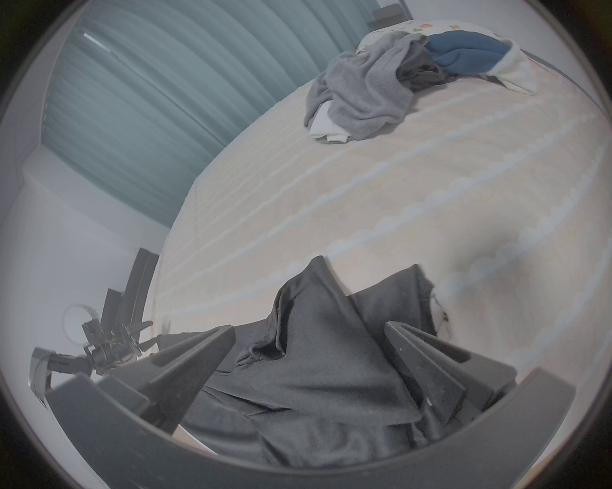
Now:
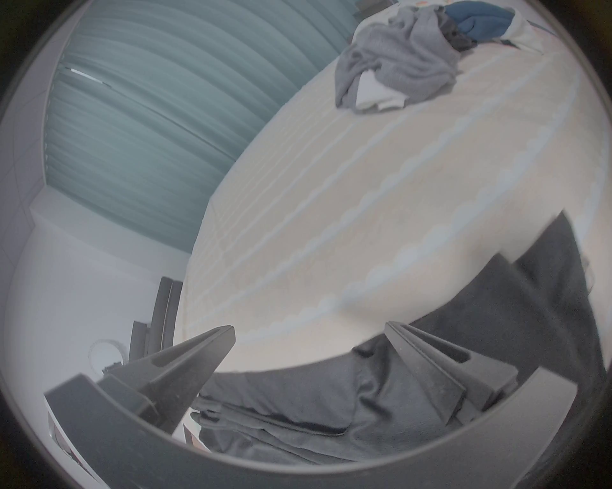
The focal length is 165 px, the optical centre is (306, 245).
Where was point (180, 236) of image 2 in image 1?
[164, 210]
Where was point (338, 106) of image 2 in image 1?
[306, 126]
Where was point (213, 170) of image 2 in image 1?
[204, 152]
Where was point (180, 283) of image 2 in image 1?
[156, 256]
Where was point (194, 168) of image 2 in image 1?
[186, 147]
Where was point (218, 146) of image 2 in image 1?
[212, 129]
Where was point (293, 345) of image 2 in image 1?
[223, 314]
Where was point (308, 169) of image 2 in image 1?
[265, 182]
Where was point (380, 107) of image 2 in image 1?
[327, 139]
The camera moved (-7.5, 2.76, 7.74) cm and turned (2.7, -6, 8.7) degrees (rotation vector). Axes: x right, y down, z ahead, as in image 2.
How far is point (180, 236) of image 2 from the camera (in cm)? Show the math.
Same point in image 1: (164, 210)
Lens distortion: too large to triangulate
Depth by eye ≈ 193.6 cm
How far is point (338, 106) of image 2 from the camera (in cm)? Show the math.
Same point in image 1: (306, 126)
Lens distortion: too large to triangulate
Depth by eye ≈ 29.3 cm
